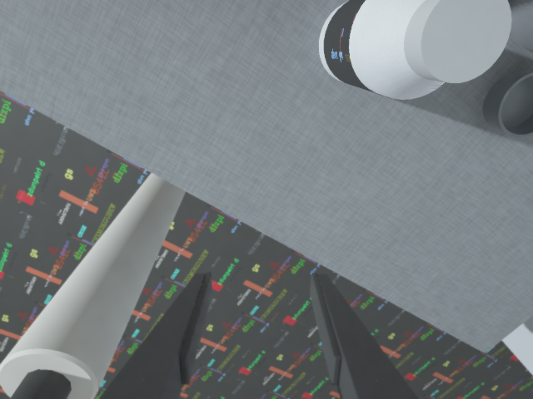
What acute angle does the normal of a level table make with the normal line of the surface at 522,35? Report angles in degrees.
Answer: 78
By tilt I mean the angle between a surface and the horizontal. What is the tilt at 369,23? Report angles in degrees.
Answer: 62
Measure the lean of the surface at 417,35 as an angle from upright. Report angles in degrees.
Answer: 0
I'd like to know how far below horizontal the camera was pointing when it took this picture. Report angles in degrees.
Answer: 65
